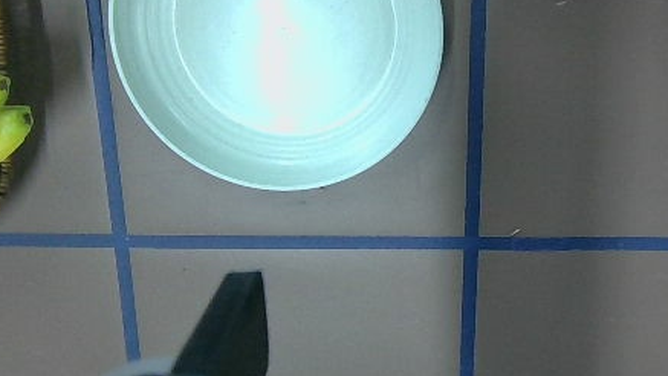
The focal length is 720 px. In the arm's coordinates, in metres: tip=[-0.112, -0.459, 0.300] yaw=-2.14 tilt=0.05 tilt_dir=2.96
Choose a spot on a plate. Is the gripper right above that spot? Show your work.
Plate: at (275, 23)
Where the gripper would land: (447, 52)
Error right in the picture ≈ -0.106 m
Error up in the picture ≈ 0.020 m
Picture right, in the arm's axes = (cos(yaw), sin(yaw)) = (cos(-2.14), sin(-2.14)) = (-0.539, -0.842)
Picture up, in the arm's axes = (-sin(yaw), cos(yaw)) = (0.842, -0.539)
Move = error right · picture right + error up · picture up = -0.106 · (-0.539, -0.842) + 0.020 · (0.842, -0.539) = (0.074, 0.078) m
Goal = tip + move = (-0.112, -0.459) + (0.074, 0.078) = (-0.038, -0.381) m
Length of the move = √(0.074² + 0.078²) = 0.108 m
Lined up (within 0.02 m)? 0.108 ≥ 0.02, so no
